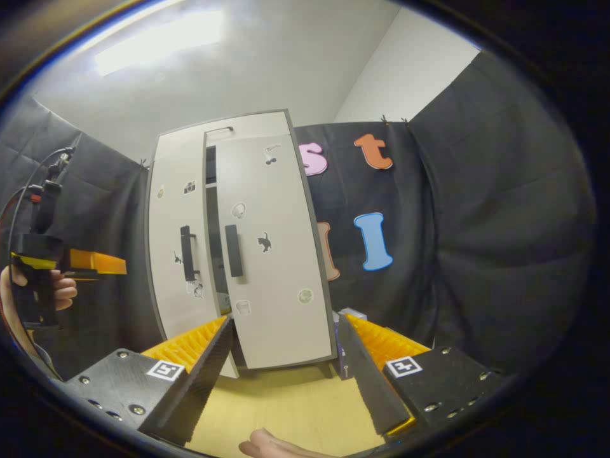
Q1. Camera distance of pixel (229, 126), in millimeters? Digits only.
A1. 617

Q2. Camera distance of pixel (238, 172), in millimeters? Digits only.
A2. 558

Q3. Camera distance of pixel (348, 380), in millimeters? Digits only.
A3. 442

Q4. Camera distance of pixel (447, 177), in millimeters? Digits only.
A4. 852

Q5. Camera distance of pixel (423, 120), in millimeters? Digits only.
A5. 907

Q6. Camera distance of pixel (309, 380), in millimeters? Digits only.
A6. 483

